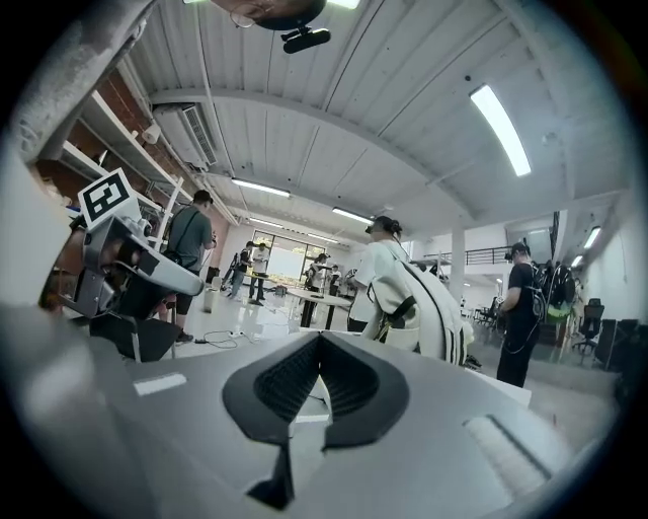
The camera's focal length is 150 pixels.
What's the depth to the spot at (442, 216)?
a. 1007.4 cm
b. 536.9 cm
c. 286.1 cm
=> c
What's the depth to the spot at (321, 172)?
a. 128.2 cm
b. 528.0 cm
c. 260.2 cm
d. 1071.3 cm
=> c
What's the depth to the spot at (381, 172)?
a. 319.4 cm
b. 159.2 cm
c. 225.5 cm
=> c
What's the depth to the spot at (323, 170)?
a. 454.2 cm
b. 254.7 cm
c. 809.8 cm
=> b
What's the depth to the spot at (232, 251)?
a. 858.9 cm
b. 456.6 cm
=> b
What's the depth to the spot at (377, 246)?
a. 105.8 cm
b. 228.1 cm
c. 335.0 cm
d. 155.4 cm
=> a
